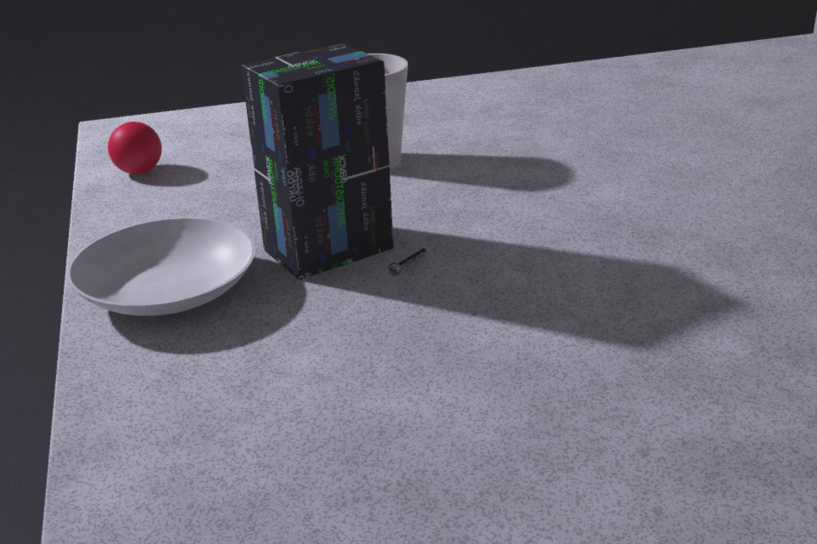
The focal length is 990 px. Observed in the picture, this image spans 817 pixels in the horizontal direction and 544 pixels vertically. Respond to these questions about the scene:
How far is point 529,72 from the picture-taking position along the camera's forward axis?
1.339 meters

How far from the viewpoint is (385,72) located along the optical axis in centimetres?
107.1

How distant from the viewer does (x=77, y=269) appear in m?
0.839

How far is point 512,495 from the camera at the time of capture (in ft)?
2.014

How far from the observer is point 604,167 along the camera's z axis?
1051 millimetres

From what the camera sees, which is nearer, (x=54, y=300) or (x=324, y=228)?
(x=324, y=228)

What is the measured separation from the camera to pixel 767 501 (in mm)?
600

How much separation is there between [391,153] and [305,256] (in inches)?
9.50

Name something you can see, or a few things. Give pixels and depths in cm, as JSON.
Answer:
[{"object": "ball", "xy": [134, 148], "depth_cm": 104.7}, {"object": "box", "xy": [320, 156], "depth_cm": 82.3}]

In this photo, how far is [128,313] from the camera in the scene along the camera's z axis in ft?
2.579

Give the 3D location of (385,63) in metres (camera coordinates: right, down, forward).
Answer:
(-0.024, -0.225, 1.067)

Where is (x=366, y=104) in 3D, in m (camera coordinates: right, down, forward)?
(-0.035, -0.140, 0.828)

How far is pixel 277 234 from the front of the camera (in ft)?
2.863

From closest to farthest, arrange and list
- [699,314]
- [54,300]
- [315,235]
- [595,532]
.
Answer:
[595,532] < [699,314] < [315,235] < [54,300]

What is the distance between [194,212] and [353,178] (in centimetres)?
22.1

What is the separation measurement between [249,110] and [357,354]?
23.7 centimetres

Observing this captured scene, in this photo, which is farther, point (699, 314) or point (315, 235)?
point (315, 235)

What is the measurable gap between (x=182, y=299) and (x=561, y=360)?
0.975 feet
